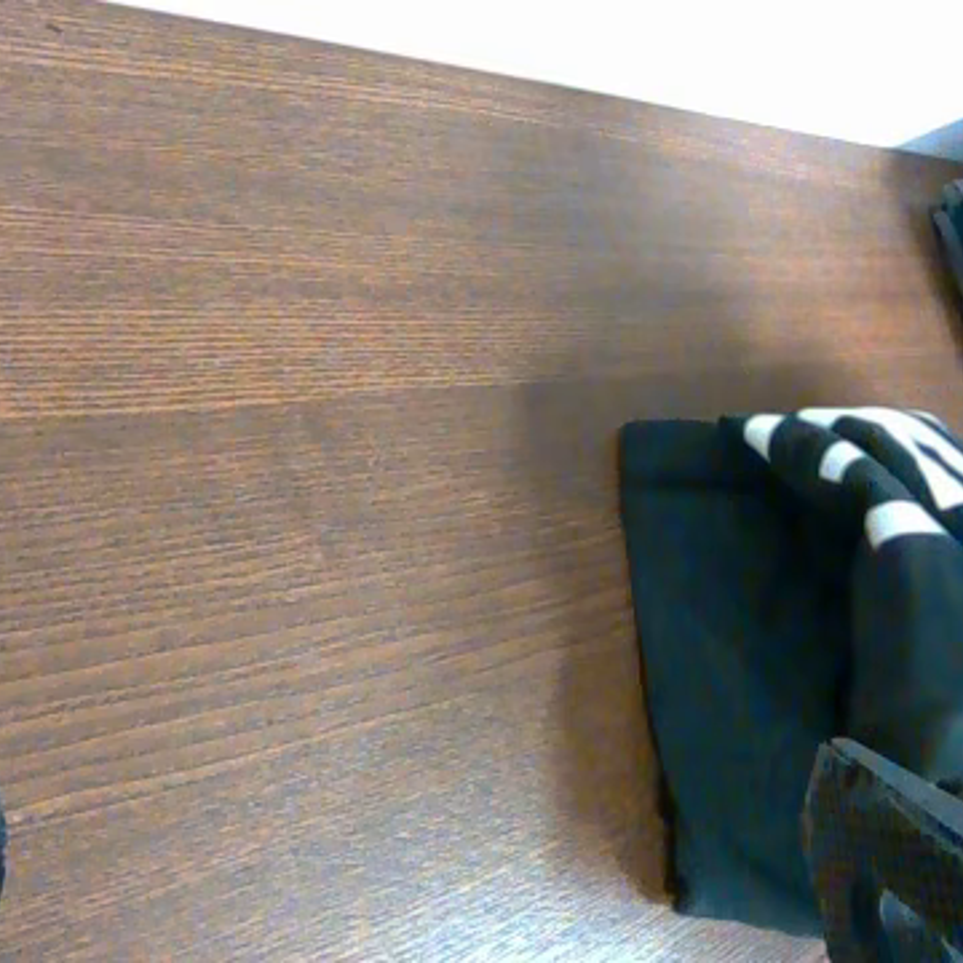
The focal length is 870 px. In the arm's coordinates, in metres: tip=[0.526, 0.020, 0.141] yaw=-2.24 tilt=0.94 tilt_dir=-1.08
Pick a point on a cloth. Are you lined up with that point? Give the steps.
Cloth: at (785, 603)
Spot straight below the gripper: (117, 807)
Offset right in the image ≈ 0.254 m
Offset up in the image ≈ 0.081 m
Image right, in the arm's axes = (cos(yaw), sin(yaw)) = (cos(-2.24), sin(-2.24)) = (-0.620, -0.784)
Image up, in the arm's axes = (-sin(yaw), cos(yaw)) = (0.784, -0.620)
Move = offset right × image right + offset up × image up = 0.254 × (-0.620, -0.784) + 0.081 × (0.784, -0.620) = (-0.094, -0.249) m
Target = tip + move = (0.526, 0.020) + (-0.094, -0.249) = (0.432, -0.229) m
Length of the move = √((-0.094)² + (-0.249)²) = 0.266 m
Lined up (within 0.02 m)? 0.266 ≥ 0.02, so no
